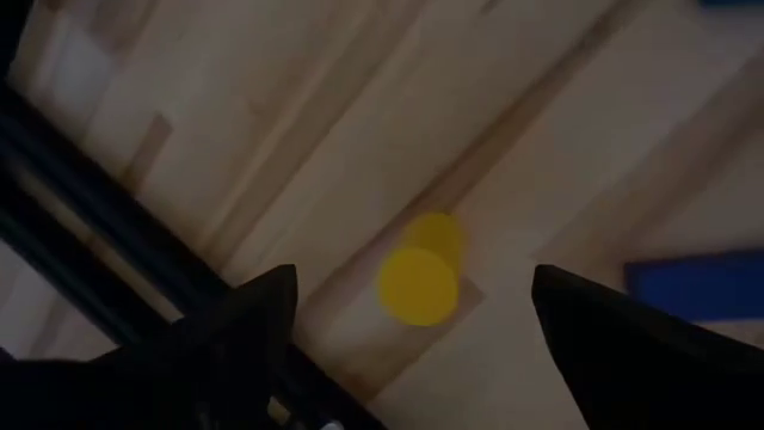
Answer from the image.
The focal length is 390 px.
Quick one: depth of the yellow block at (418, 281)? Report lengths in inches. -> 5.2
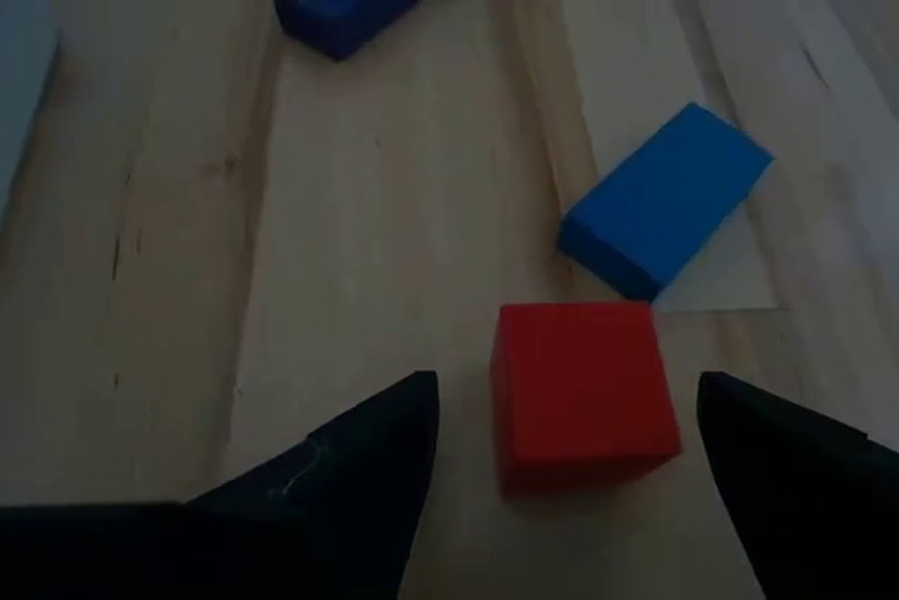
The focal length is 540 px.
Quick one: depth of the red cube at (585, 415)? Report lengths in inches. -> 3.7
